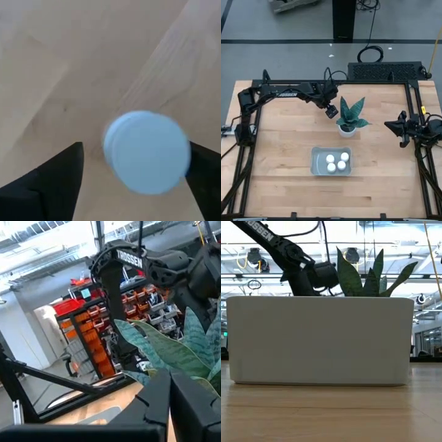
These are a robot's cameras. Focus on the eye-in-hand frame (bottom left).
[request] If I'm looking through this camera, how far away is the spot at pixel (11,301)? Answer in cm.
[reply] 509.8 centimetres
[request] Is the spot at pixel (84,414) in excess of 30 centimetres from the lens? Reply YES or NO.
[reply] YES
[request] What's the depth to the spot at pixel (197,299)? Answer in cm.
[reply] 37.1 centimetres
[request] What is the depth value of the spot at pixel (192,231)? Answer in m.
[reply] 4.838 metres
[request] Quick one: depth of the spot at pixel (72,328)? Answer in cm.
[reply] 298.2 centimetres
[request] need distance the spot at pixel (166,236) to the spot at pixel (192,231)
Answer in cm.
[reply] 58.2 centimetres
